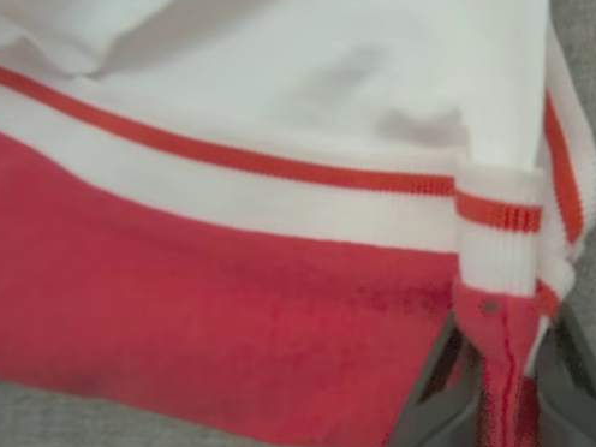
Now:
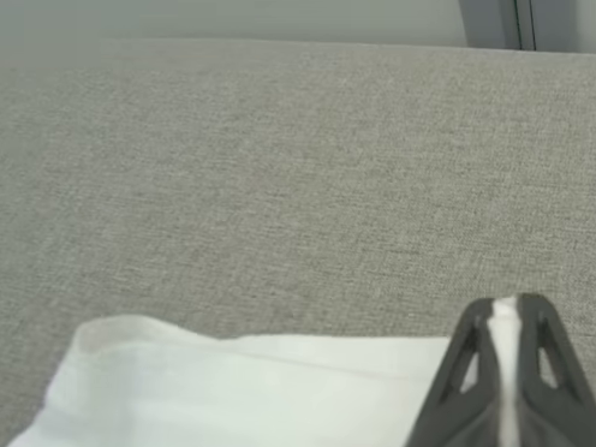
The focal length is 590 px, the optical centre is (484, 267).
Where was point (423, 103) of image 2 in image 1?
out of view
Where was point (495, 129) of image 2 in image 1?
out of view
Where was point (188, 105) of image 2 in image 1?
out of view
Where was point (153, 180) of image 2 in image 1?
out of view
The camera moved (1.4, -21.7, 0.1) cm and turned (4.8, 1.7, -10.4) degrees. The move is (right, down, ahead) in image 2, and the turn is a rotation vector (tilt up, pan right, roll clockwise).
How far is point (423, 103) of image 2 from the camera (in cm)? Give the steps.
In image 1: out of view, so can't triangulate
Depth ≈ 27.1 cm
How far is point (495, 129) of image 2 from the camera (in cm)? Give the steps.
In image 1: out of view, so can't triangulate
Depth ≈ 25.7 cm
